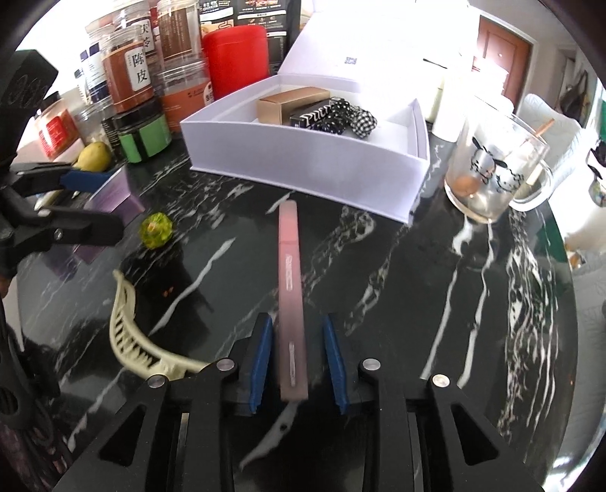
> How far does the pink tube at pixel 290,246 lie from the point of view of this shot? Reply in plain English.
The pink tube at pixel 290,246 is at a depth of 6.0 in.
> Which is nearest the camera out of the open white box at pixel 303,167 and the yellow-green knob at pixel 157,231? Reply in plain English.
Of the open white box at pixel 303,167 and the yellow-green knob at pixel 157,231, the camera is closer to the yellow-green knob.
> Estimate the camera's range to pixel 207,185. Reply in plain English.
The distance from the camera to pixel 207,185 is 8.1 in.
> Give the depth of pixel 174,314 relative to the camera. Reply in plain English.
The range from the camera to pixel 174,314 is 5.2 in.
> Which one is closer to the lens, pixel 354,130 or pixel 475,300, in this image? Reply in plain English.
Of pixel 354,130 and pixel 475,300, nearest the camera position is pixel 475,300.
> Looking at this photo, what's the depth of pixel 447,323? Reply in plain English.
From where the picture was taken, pixel 447,323 is about 4.9 in away.
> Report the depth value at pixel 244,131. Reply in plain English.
The camera depth at pixel 244,131 is 6.5 in.
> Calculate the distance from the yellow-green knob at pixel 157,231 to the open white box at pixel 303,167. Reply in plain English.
Between the yellow-green knob at pixel 157,231 and the open white box at pixel 303,167, the distance is 4.8 in.
